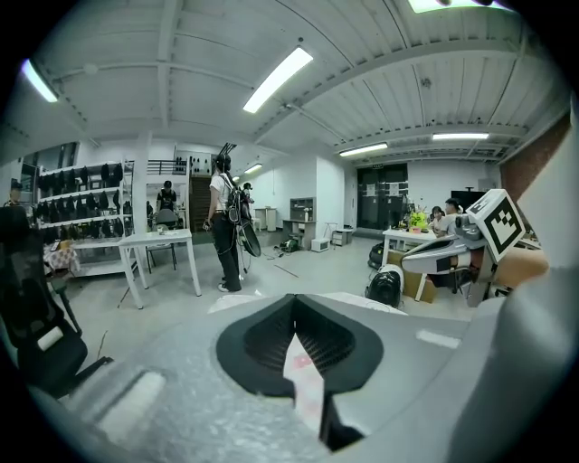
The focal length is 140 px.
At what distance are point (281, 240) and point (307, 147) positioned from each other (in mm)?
2725

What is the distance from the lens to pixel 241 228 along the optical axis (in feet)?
5.230

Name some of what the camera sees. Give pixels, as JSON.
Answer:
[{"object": "pale pink strip", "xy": [302, 384]}]

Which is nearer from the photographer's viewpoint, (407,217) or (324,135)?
(407,217)

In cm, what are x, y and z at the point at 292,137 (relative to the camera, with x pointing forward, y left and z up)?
(315.5, -1.9, 235.1)

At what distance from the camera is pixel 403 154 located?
330.8 centimetres

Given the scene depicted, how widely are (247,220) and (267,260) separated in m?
1.254

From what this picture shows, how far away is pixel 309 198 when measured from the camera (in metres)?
3.466

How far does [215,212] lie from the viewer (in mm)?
1409

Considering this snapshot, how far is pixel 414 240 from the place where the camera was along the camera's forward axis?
110.2cm

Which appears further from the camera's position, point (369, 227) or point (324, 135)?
point (369, 227)

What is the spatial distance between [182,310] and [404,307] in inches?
93.78

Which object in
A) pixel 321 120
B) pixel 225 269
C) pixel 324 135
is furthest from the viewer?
pixel 324 135

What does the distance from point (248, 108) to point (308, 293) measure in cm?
264.7

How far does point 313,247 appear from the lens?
3287 mm

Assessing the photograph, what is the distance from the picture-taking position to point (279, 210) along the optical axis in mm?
4504

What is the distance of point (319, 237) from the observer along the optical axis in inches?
142.60

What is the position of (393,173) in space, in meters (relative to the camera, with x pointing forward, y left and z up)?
(3.992, -3.554, 1.932)
